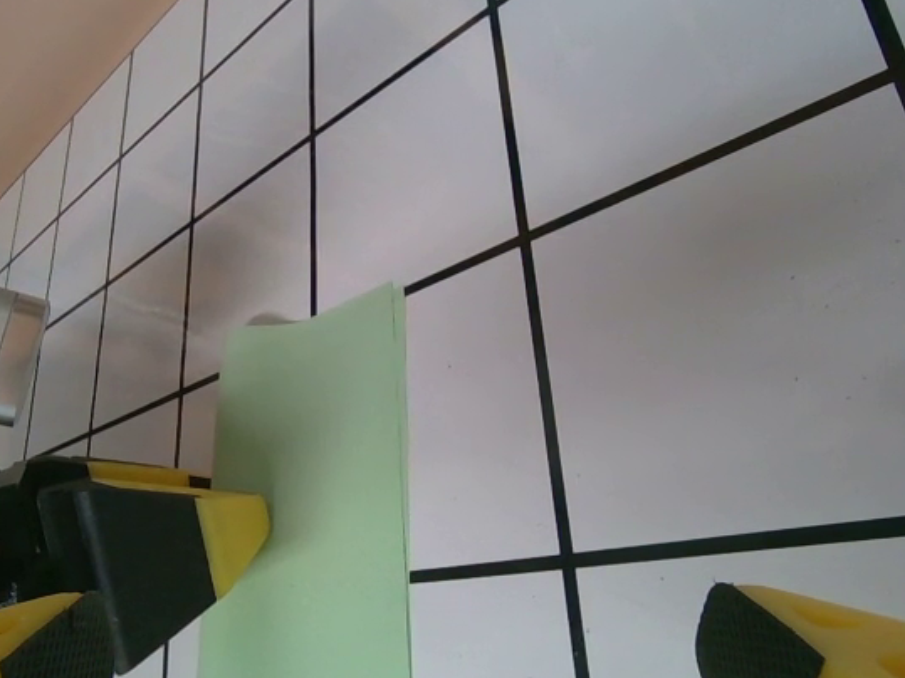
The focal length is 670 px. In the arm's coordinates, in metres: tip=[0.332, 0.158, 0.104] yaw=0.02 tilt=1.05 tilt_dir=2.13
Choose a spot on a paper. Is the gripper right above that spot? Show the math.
Paper: at (316, 526)
Going straight down, the gripper lands at: (666, 626)
Gap right in the picture ≈ -0.123 m
Gap up in the picture ≈ 0.038 m
Picture right, in the arm's axes = (cos(yaw), sin(yaw)) = (cos(0.02), sin(0.02)) = (1.000, 0.020)
Picture up, in the arm's axes = (-sin(yaw), cos(yaw)) = (-0.020, 1.000)
Move = gap right · picture right + gap up · picture up = -0.123 · (1.000, 0.020) + 0.038 · (-0.020, 1.000) = (-0.124, 0.036) m
New position = tip + move = (0.332, 0.158) + (-0.124, 0.036) = (0.208, 0.194) m
Length of the move = √((-0.124)² + 0.036²) = 0.129 m
Lined up (within 0.02 m)? 0.129 ≥ 0.02, so no
